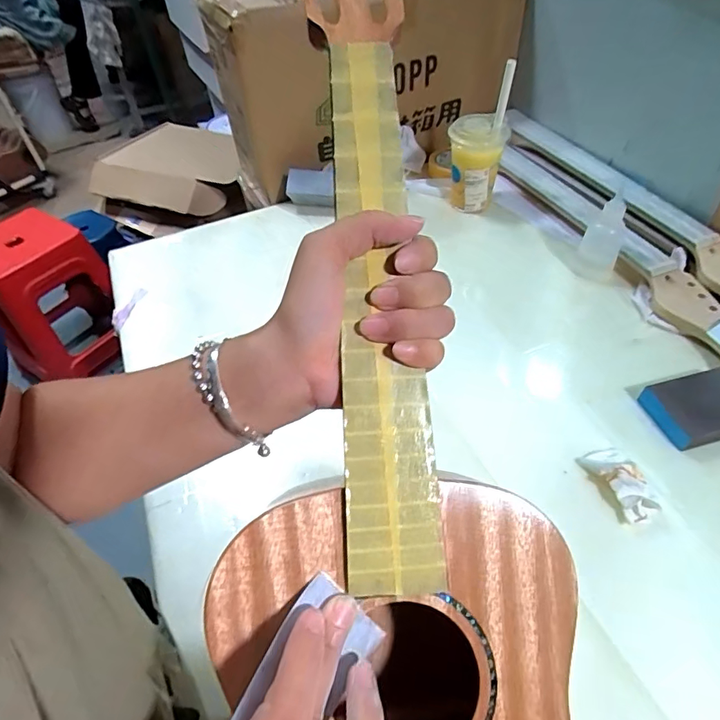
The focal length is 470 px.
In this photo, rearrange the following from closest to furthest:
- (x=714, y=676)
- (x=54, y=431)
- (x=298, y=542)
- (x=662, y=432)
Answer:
(x=298, y=542) → (x=54, y=431) → (x=714, y=676) → (x=662, y=432)

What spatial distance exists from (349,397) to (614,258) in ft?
1.838

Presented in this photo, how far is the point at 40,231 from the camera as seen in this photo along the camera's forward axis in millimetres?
1395

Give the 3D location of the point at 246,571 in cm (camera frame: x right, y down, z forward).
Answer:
(-5.3, 9.8, 21.9)

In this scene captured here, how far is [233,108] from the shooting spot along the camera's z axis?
0.826m

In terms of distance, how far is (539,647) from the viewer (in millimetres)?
221

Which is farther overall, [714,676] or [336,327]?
[714,676]

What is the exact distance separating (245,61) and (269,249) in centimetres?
26.9

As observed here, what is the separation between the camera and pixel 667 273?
612mm

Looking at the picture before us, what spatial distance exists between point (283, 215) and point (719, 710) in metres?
0.803

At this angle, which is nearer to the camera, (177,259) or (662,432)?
(662,432)

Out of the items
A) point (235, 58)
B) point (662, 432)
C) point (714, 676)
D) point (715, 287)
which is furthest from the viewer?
point (235, 58)

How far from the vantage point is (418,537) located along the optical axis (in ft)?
0.727

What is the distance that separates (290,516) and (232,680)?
0.073 meters

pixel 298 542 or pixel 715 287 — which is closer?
pixel 298 542

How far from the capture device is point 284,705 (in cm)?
16.8

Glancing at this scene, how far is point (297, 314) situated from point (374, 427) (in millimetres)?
65

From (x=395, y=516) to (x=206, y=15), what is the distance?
89.4 cm

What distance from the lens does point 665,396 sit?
501mm

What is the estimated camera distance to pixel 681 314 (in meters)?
0.578

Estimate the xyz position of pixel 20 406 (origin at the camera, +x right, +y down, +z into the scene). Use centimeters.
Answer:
(-19.0, 2.6, 26.5)

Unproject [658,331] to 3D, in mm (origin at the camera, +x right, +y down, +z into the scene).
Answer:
(369, -35, 584)

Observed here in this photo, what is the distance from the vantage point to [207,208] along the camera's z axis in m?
1.077
